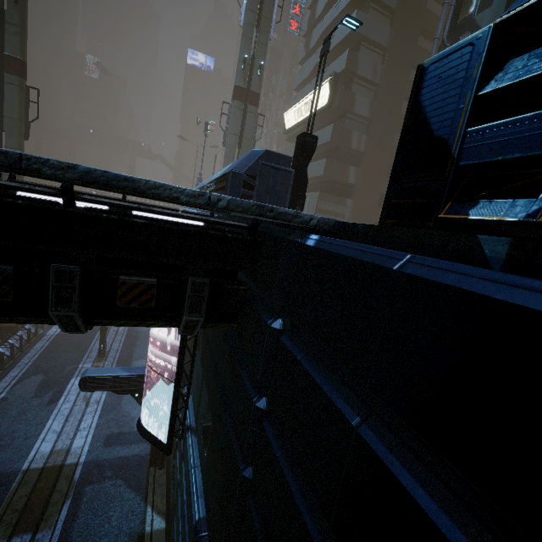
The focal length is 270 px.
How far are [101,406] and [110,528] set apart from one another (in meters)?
7.01

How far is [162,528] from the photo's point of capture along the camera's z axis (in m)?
10.3

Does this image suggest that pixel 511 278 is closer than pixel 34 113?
Yes

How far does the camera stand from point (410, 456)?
1321 millimetres

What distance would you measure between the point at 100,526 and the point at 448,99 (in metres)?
15.3

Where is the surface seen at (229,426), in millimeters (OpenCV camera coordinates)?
(-603, 2236, 3898)

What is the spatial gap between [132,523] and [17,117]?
2375 centimetres

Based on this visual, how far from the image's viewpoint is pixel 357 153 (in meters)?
26.2

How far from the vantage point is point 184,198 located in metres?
2.20

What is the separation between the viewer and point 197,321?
342 cm

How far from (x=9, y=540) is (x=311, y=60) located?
40589mm

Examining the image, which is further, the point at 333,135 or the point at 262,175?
the point at 333,135

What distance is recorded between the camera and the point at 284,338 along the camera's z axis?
2.59 meters

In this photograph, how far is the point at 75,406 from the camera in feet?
50.2

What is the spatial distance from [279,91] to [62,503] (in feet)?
183

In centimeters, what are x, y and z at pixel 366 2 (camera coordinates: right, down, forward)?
(831, -2344, 2362)

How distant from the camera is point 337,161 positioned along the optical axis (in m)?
25.7

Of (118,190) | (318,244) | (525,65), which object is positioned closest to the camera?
(525,65)

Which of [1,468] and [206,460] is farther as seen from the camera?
[1,468]

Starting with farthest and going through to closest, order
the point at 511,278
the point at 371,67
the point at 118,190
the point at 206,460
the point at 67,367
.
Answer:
the point at 371,67
the point at 67,367
the point at 118,190
the point at 206,460
the point at 511,278

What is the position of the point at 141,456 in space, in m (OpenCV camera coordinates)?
(-6.23, 8.92, 13.07)

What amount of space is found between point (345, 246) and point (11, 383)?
22469mm

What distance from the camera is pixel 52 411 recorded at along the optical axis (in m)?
14.7
